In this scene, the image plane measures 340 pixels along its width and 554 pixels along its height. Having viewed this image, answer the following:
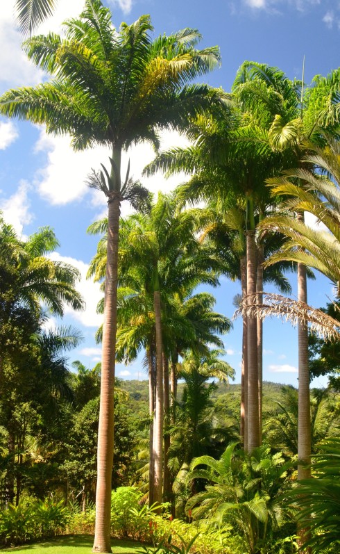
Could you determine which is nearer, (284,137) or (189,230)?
(284,137)

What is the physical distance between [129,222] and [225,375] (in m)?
23.5

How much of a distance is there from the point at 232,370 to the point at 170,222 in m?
24.5

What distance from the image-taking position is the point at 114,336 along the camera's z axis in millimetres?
11492

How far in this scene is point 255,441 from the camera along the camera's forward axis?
44.8 feet

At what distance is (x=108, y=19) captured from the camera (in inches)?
476

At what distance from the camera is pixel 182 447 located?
70.2 ft

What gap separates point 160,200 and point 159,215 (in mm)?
628

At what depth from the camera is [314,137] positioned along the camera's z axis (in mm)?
13008

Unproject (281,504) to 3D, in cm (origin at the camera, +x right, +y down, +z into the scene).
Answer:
(234, 479, 1021)

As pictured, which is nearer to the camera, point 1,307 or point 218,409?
point 1,307

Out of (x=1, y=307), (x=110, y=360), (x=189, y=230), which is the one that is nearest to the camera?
(x=110, y=360)

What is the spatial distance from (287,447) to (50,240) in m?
13.2

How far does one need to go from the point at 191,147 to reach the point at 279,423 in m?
12.2

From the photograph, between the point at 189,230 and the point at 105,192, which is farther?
the point at 189,230

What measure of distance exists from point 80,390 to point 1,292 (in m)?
9.17

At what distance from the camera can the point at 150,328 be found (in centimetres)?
2116

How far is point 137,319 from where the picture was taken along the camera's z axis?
2048 cm

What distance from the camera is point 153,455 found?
19.0m

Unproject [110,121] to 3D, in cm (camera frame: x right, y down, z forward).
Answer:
(-154, -401, 1256)

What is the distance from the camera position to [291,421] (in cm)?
2044

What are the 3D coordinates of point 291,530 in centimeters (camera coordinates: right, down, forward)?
(260, 540, 1034)

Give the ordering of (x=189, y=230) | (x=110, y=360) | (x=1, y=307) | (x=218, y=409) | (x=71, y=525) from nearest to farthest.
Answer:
(x=110, y=360), (x=71, y=525), (x=1, y=307), (x=189, y=230), (x=218, y=409)
